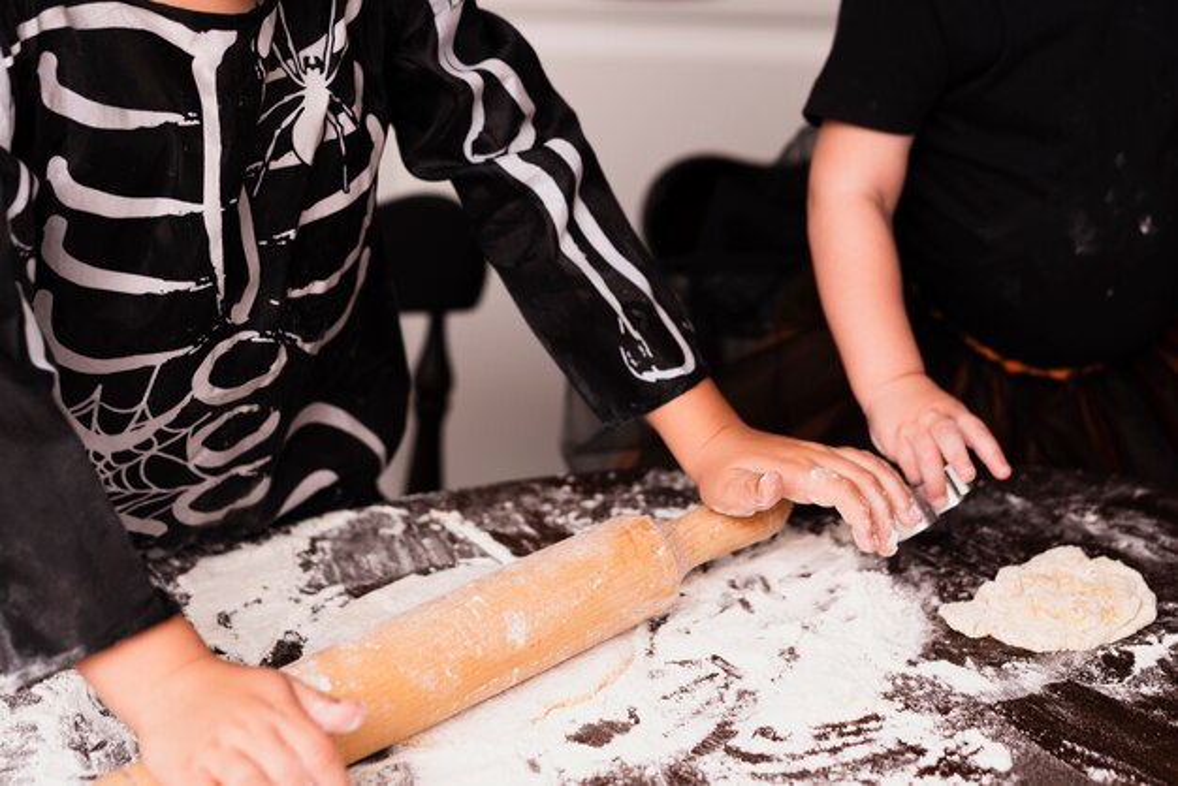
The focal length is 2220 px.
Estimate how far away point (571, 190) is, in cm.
119.1
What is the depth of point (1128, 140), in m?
1.325
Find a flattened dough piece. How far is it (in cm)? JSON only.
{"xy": [1058, 602], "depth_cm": 107.9}
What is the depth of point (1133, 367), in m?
1.429
